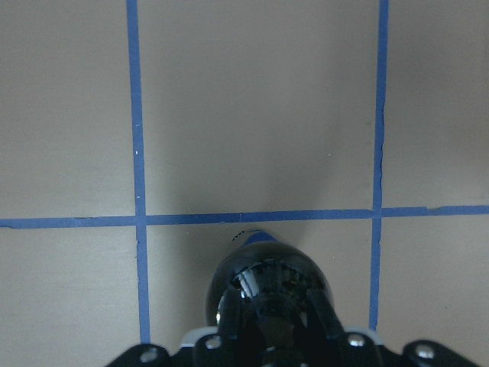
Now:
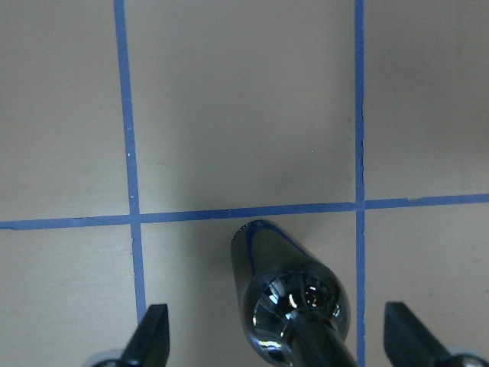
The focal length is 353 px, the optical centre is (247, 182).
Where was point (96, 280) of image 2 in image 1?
[98, 284]
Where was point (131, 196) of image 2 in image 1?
[137, 197]
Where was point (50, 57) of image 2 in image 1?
[55, 46]
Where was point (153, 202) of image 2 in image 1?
[161, 203]
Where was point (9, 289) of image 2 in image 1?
[5, 290]
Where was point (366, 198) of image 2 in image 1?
[383, 205]
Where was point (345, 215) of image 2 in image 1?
[361, 223]
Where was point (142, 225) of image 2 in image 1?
[148, 227]
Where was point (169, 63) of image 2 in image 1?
[182, 57]
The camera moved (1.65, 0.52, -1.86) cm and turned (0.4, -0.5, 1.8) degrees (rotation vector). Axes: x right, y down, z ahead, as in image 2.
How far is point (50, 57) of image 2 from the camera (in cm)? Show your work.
In image 1: (55, 46)
Lens distortion: small
With the camera's turn undone = (55, 46) rotated by (-0.4, 0.5, -1.8) degrees = (55, 55)
Disparity in x = 55 - 50 = 5 px, too small to triangulate
Depth by eye ≈ 35.0 cm
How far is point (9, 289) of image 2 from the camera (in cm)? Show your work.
In image 1: (5, 290)
Lens distortion: small
With the camera's turn undone = (5, 290) rotated by (-0.4, 0.5, -1.8) degrees = (12, 300)
Disparity in y = 300 - 289 = 11 px
Pixels from centre = 300 - 182 = 118 px
Depth = (focal length * move down - pixels from centre * move ahead) / disparity = (353 * 0.52 - 118 * (-1.86)) / 11 = (183.56 - (-219.48)) / 11 = 403.04 / 11 = 36.6 cm
